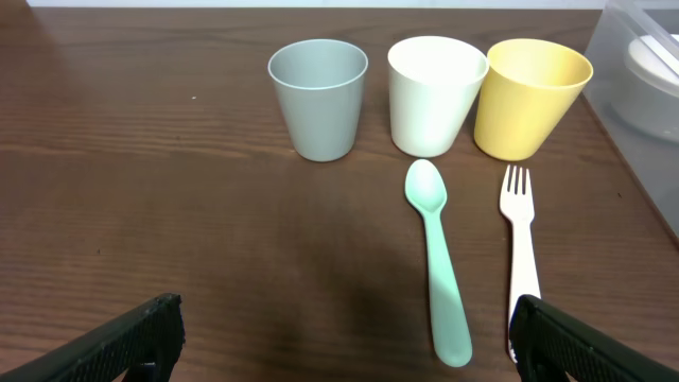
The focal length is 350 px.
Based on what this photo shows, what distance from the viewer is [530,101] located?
25.5cm

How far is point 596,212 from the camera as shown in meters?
0.272

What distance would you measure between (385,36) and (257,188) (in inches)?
12.31

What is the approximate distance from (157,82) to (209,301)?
0.303 m

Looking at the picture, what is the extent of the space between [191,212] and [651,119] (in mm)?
393

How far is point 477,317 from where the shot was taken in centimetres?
21.8

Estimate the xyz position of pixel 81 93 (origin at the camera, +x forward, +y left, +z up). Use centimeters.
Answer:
(39.4, 30.2, 11.3)

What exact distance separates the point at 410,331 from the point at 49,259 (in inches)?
10.33

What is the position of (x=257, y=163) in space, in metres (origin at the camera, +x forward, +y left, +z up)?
(0.314, 0.077, 0.025)

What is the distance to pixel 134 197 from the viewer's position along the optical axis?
0.288 m

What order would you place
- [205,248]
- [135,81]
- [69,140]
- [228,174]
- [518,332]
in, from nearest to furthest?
[518,332], [205,248], [228,174], [69,140], [135,81]

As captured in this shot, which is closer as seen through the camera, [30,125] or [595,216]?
[595,216]

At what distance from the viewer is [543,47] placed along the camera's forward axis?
11.32 inches

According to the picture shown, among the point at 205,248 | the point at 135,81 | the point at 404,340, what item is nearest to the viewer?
the point at 404,340

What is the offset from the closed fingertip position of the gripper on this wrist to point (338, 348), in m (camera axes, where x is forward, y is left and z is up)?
(0.112, 0.001, -0.061)

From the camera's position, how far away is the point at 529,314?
0.086 m

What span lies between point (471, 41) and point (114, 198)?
46.0 centimetres

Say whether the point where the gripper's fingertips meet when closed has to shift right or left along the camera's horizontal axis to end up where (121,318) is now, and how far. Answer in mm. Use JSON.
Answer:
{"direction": "left", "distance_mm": 48}

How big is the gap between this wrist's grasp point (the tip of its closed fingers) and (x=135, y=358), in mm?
49

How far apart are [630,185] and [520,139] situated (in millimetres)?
105

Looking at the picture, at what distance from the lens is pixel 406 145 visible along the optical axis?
308 mm

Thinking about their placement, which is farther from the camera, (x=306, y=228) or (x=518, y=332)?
(x=306, y=228)

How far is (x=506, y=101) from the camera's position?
0.872ft

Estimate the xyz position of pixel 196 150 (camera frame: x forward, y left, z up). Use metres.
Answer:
(0.327, 0.138, 0.039)

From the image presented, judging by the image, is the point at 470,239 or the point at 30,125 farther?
the point at 30,125

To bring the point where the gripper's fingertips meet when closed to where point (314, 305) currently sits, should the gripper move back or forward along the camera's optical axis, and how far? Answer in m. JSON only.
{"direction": "forward", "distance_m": 0.130}

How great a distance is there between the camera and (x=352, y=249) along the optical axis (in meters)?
0.253
